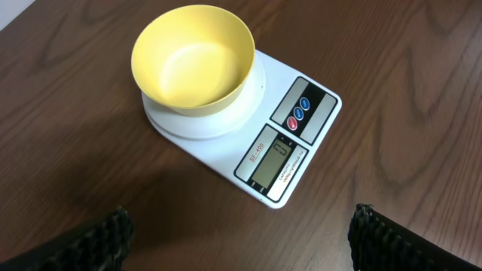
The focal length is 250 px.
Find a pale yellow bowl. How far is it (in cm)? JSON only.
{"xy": [193, 52], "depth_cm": 28.0}
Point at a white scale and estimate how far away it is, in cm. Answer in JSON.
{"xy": [254, 141], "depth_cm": 26.4}
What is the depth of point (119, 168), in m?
0.282
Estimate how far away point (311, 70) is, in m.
0.317
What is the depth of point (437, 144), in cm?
27.6
